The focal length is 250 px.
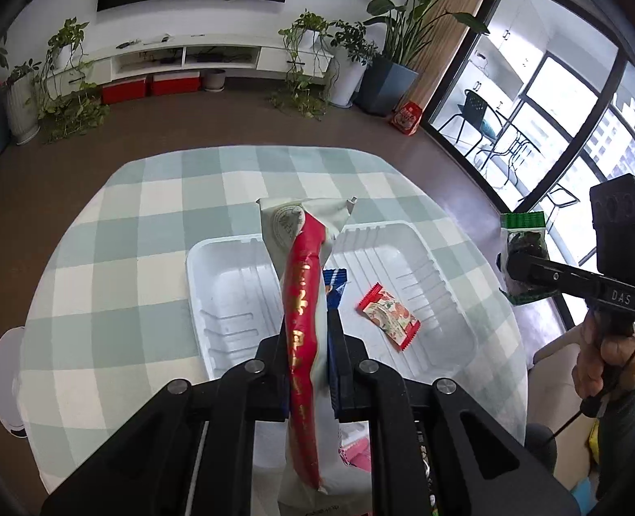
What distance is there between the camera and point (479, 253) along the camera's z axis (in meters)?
0.44

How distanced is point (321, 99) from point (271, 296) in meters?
1.98

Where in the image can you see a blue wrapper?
(334, 288)

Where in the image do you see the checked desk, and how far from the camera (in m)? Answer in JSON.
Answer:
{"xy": [115, 237], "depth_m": 0.225}

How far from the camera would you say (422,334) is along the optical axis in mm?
291

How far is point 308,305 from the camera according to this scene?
0.330ft

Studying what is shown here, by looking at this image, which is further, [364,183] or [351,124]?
[351,124]

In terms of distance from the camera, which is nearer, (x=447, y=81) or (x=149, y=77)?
(x=149, y=77)

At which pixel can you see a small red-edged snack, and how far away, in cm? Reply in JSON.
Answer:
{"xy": [390, 316], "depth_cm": 27.4}

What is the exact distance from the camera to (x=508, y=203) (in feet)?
6.49

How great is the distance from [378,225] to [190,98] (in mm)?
1791

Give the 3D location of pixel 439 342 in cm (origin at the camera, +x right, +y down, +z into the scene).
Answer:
(16.1, 11.1, 29.1)

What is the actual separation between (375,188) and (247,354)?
13.22 inches

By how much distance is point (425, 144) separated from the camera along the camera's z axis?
2135 millimetres

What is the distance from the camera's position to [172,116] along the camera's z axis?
1.20 metres

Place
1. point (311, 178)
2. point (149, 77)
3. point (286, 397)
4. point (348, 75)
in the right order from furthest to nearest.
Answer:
point (348, 75), point (149, 77), point (311, 178), point (286, 397)

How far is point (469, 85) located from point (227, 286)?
326.4cm

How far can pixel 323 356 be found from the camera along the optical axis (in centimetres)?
9.7

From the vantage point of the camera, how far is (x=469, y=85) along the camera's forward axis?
6.588 ft

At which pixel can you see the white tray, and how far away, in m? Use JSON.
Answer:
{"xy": [221, 286], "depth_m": 0.244}

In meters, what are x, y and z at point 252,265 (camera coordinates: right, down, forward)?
(-0.070, 0.009, 0.266)
